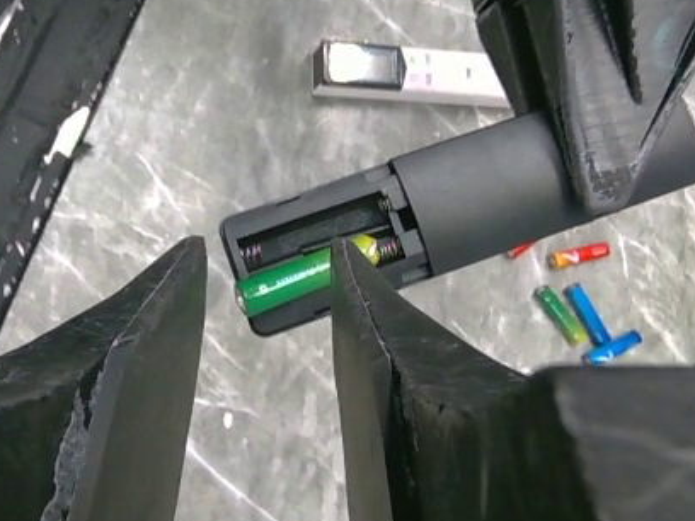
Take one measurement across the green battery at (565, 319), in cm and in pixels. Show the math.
Physical span ≈ 4.6 cm
Endpoints: (540, 288), (583, 341)
Span in the image = √((583 − 540)² + (341 − 288)²) = 68 px
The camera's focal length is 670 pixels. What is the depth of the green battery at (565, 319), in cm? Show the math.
Distance from the camera = focal length × physical span / span in the image = 670 × 4.6 / 68 = 45.3 cm
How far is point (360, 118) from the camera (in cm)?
43.0
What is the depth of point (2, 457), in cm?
5.1
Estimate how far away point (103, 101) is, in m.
0.39
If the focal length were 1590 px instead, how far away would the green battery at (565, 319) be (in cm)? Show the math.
Distance from the camera = focal length × physical span / span in the image = 1590 × 4.6 / 68 = 107.6 cm
